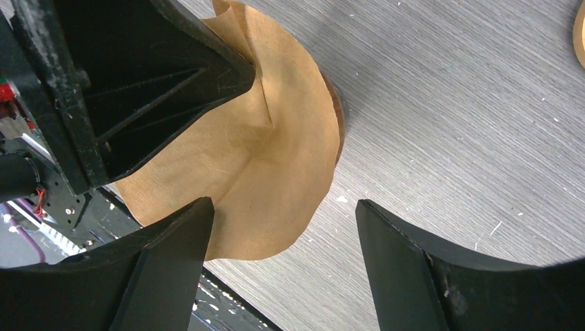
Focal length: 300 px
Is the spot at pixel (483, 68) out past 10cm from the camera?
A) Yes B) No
A
